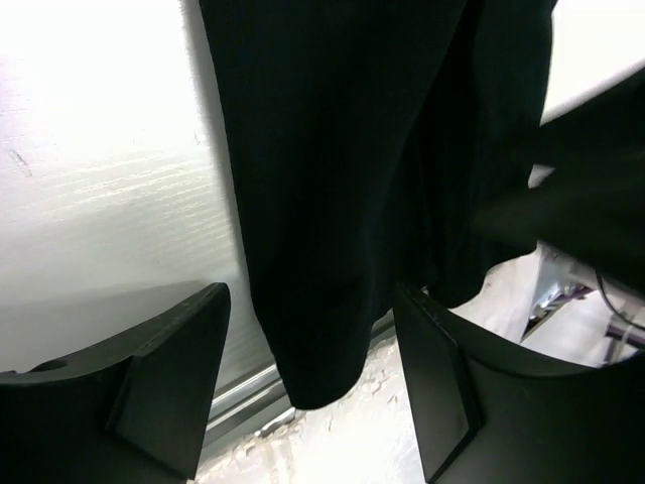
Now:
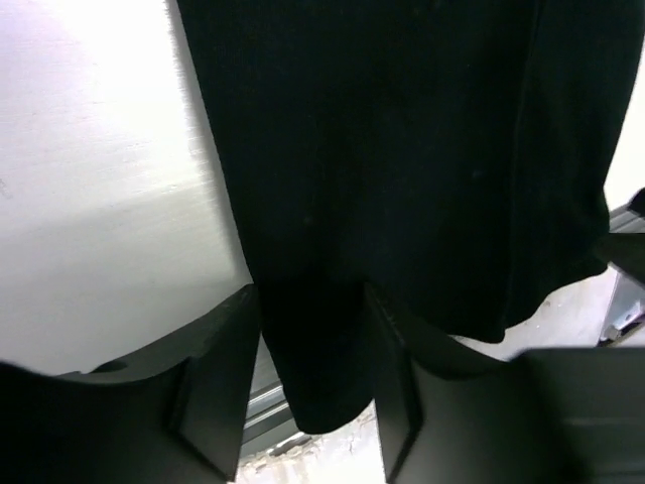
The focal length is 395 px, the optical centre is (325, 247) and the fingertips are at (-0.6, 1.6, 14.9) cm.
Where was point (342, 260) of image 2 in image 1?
[328, 240]
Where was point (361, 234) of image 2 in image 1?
[344, 216]
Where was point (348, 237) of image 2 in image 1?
[334, 219]
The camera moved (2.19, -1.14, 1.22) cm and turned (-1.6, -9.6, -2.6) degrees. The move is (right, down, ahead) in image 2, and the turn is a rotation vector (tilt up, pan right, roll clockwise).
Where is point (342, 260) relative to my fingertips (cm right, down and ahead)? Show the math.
In image 1: (328, 240)
Lens distortion: small
Corrected for the turn = (328, 240) rotated by (1.6, 9.6, 2.6) degrees = (395, 230)
Disparity in x = 395 - 342 = 53 px
Pixels from centre = 395 - 325 = 70 px
Depth = (focal length * move right - pixels from centre * move ahead) / disparity = (395 * 2.19 - 70 * 1.22) / 53 = (865.05 - 85.4) / 53 = 779.65 / 53 = 14.7 cm
Right of the camera = (x - centre x) * depth / focal length = (342 - 325) * 14.7 / 395 = 0.6 cm
Down from the camera = (y - centre y) * depth / focal length = (260 - 247) * 14.7 / 395 = 0.5 cm
Offset = (right, down, depth) - fingertips = (0.6, 0.5, 14.7) - (-0.6, 1.6, 14.9) = (1.2, -1.1, -0.2) cm
Between the fingers? maybe
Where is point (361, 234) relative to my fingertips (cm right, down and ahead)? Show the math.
In image 1: (344, 216)
Lens distortion: small
Corrected for the turn = (344, 216) rotated by (1.6, 9.6, 2.6) degrees = (413, 206)
Disparity in x = 413 - 361 = 52 px
Pixels from centre = 413 - 325 = 88 px
Depth = (focal length * move right - pixels from centre * move ahead) / disparity = (395 * 2.19 - 88 * 1.22) / 52 = (865.05 - 107.36) / 52 = 757.69 / 52 = 14.6 cm
Right of the camera = (x - centre x) * depth / focal length = (361 - 325) * 14.6 / 395 = 1.3 cm
Down from the camera = (y - centre y) * depth / focal length = (234 - 247) * 14.6 / 395 = -0.5 cm
Offset = (right, down, depth) - fingertips = (1.3, -0.5, 14.6) - (-0.6, 1.6, 14.9) = (1.9, -2.1, -0.3) cm
Between the fingers? maybe
